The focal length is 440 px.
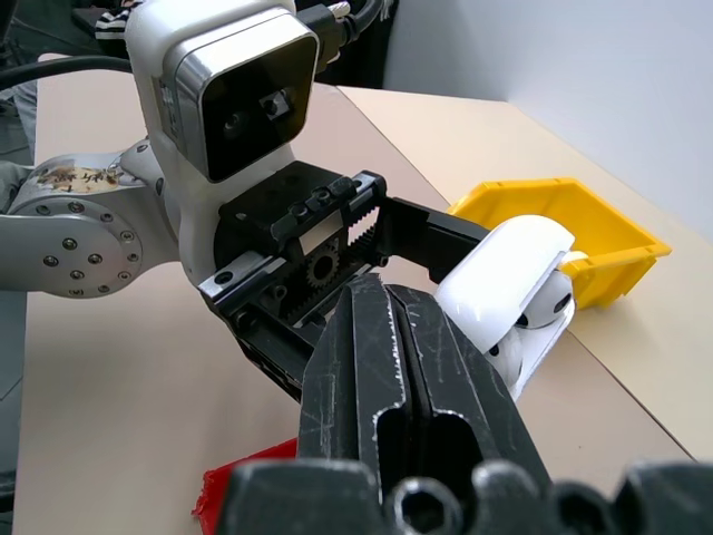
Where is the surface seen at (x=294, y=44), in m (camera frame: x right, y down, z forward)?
(-0.015, -0.059, 0.116)

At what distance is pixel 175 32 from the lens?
0.105 metres

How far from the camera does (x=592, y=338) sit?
0.383 meters

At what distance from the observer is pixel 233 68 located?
0.106 m

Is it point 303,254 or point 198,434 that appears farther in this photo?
point 198,434

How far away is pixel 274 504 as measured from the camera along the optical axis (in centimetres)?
4.3

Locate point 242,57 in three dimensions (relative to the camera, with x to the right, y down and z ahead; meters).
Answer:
(-0.027, -0.051, 0.107)

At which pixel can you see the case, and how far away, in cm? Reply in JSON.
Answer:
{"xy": [514, 292], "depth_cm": 9.6}

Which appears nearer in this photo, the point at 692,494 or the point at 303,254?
the point at 692,494

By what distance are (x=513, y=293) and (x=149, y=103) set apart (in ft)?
0.356

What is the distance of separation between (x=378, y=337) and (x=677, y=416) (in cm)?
38.2

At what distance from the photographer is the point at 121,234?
18.9cm

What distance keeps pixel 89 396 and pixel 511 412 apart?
0.808 feet

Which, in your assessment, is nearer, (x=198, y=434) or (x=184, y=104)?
(x=184, y=104)

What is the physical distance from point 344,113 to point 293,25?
21.51 inches

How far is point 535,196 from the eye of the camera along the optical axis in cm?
42.9

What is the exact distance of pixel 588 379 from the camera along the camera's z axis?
1.133 feet

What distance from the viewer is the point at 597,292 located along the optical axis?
388 millimetres
